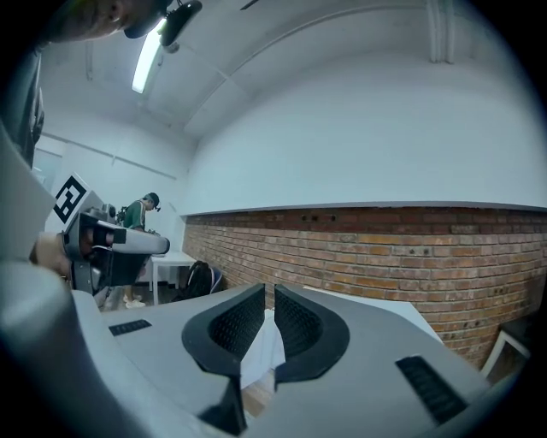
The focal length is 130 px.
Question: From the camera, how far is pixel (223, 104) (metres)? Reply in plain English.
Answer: The range from the camera to pixel (223, 104) is 1.553 m.

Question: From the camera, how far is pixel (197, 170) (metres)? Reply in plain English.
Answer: The range from the camera to pixel (197, 170) is 1.922 m.

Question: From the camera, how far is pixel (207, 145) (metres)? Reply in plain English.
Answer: The range from the camera to pixel (207, 145) is 1.963 m.

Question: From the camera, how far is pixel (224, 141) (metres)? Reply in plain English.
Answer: The range from the camera to pixel (224, 141) is 1.571 m.

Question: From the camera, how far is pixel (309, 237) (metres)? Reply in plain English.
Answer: The range from the camera to pixel (309, 237) is 0.819 m.

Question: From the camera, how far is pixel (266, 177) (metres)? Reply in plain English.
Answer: The range from the camera to pixel (266, 177) is 0.974 m.

